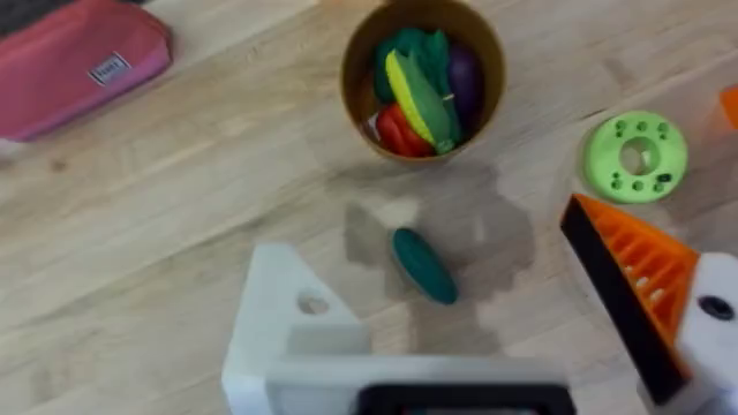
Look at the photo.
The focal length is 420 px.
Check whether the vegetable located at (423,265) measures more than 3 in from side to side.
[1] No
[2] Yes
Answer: 1
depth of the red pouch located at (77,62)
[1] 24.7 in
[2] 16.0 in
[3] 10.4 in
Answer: 2
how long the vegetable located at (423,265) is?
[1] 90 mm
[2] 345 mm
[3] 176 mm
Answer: 1
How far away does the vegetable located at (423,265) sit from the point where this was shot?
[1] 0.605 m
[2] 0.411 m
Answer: 2
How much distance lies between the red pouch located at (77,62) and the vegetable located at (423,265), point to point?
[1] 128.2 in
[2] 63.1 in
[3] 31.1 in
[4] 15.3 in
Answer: 4
